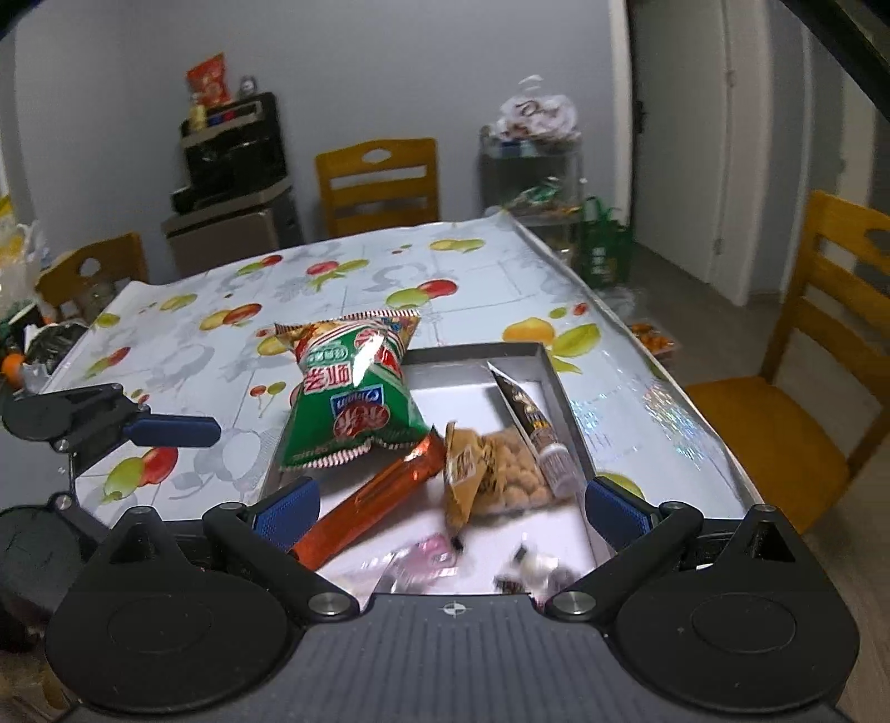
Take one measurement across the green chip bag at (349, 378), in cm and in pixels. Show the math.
True size ≈ 9.6 cm
Endpoints: (344, 316), (356, 456)
Size in pixels = √((356 − 344)² + (456 − 316)²) = 141 px
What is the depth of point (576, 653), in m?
0.044
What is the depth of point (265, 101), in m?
1.122
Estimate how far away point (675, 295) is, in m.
2.052
